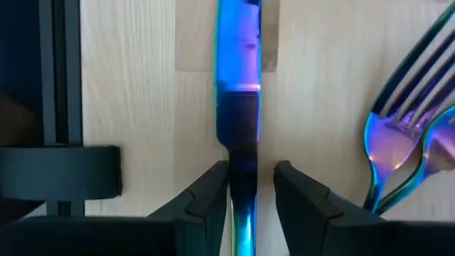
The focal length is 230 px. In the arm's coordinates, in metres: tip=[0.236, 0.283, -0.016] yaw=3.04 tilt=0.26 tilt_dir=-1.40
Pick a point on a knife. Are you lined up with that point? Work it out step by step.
Knife: at (239, 107)
Spot straight below the gripper: (250, 168)
Offset right in the picture ~ -0.005 m
Offset up in the picture ~ 0.029 m
Picture right, in the arm's axes = (cos(yaw), sin(yaw)) = (cos(3.04), sin(3.04)) = (-0.995, 0.101)
Picture up, in the arm's axes = (-sin(yaw), cos(yaw)) = (-0.101, -0.995)
Move = offset right * picture right + offset up * picture up = -0.005 * (-0.995, 0.101) + 0.029 * (-0.101, -0.995) = (0.002, -0.029) m
Goal = tip + move = (0.236, 0.283) + (0.002, -0.029) = (0.238, 0.254) m
Distance to move = sqrt(0.002**2 + (-0.029)**2) = 0.029 m
Lined up (within 0.02 m)? 0.029 >= 0.02, so no
